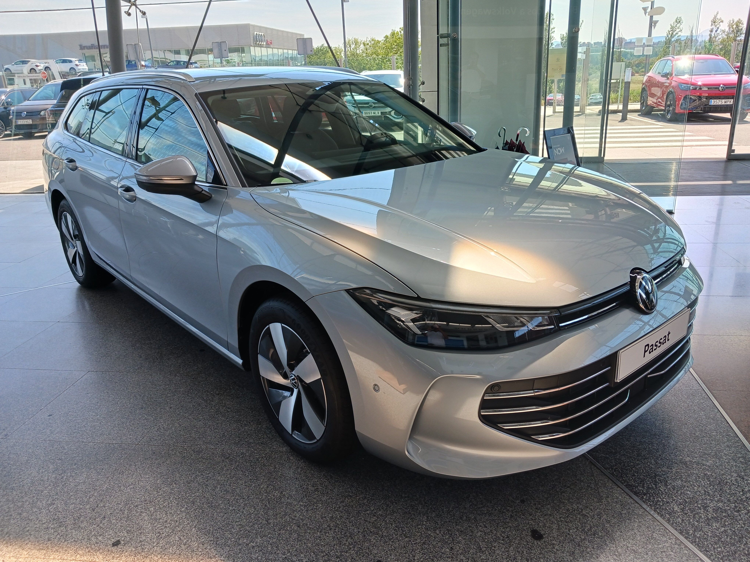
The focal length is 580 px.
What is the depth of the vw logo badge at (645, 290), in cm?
200.3
